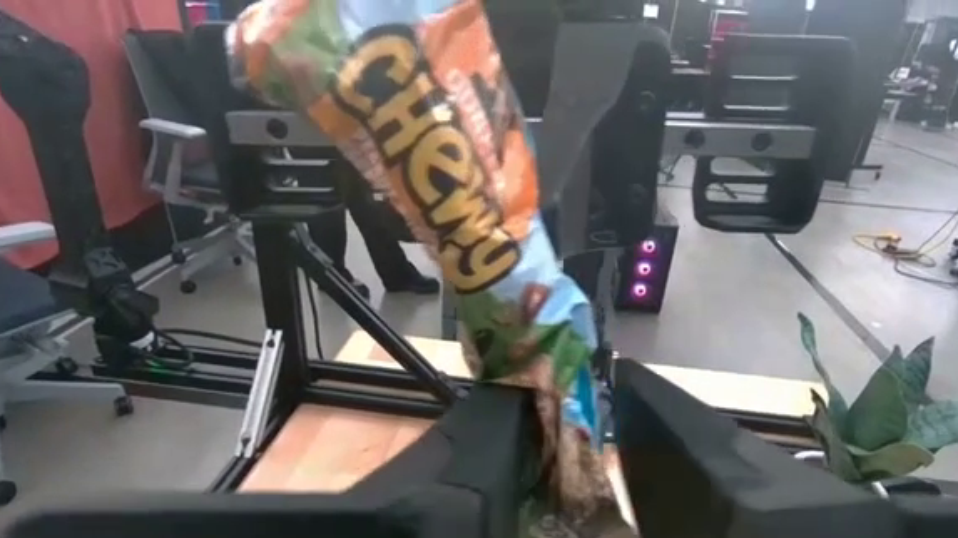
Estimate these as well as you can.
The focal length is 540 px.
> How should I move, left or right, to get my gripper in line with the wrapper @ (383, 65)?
left
